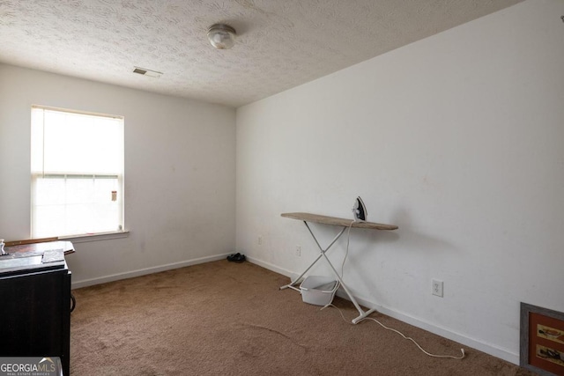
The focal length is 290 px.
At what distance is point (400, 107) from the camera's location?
2.49 meters

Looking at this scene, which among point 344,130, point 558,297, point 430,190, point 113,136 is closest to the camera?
point 558,297

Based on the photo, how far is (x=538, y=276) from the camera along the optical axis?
1.80 m

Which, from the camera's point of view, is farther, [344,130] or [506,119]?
[344,130]

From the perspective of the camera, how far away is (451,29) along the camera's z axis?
2168mm

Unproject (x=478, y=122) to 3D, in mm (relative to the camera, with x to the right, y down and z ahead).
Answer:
(1403, -467, 2047)

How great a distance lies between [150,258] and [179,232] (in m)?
0.49

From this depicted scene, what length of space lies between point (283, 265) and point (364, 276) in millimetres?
1217

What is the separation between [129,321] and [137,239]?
53.9 inches

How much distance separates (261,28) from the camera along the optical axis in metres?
2.15

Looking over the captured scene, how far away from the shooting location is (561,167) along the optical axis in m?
1.72

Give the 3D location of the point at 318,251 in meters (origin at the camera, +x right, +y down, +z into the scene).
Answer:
(0.41, 0.72, 3.23)

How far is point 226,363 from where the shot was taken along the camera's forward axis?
74.9 inches

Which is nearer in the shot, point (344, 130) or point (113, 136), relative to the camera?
point (344, 130)

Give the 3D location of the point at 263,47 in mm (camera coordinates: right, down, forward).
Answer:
(-162, -1208, 2451)

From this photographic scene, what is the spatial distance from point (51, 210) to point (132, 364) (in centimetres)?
216

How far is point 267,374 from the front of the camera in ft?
5.88

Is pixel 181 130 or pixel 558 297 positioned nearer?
pixel 558 297

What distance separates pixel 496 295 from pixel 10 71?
4.64 meters

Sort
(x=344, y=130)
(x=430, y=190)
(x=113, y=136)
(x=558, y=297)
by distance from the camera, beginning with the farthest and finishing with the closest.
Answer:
1. (x=113, y=136)
2. (x=344, y=130)
3. (x=430, y=190)
4. (x=558, y=297)

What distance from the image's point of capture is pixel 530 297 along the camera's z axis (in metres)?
1.83

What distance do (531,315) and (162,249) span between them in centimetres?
376

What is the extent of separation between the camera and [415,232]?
7.86 ft
